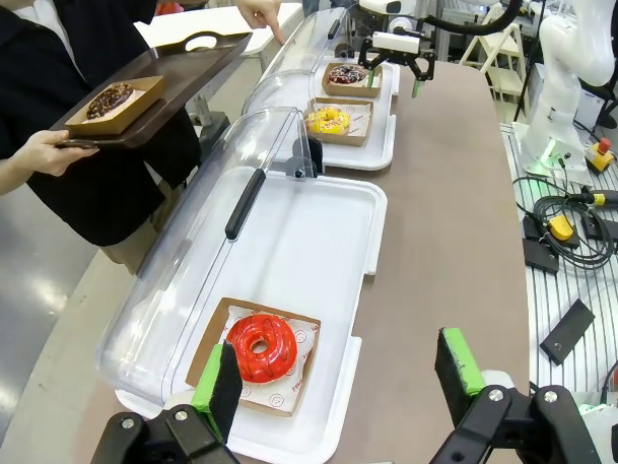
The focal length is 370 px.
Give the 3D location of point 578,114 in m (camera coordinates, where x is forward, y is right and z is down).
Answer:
(1.699, 1.606, -0.702)

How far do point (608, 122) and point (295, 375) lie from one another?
302.3 cm

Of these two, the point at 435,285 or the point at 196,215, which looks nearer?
the point at 196,215

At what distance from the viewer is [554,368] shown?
1.787 ft

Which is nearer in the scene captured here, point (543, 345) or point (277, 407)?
point (277, 407)

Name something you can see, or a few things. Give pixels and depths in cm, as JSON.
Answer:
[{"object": "red donut", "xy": [259, 347], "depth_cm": 45.3}, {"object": "yellow-and-red stop button", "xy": [599, 154], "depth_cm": 81.6}]

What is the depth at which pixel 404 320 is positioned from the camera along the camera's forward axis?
0.490 metres

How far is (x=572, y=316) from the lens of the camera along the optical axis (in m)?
0.586

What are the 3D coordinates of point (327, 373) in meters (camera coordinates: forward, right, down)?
(0.445, 0.023, 0.179)

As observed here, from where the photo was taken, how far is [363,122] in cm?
76.2

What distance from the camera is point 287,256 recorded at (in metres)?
0.561

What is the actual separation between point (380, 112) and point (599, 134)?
7.734 ft

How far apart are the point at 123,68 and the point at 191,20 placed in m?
1.013

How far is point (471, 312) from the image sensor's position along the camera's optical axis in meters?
0.488

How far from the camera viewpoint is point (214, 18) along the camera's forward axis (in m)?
1.360

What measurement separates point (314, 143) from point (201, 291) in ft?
1.269

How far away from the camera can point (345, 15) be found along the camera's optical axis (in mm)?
784

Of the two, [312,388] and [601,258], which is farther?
[601,258]
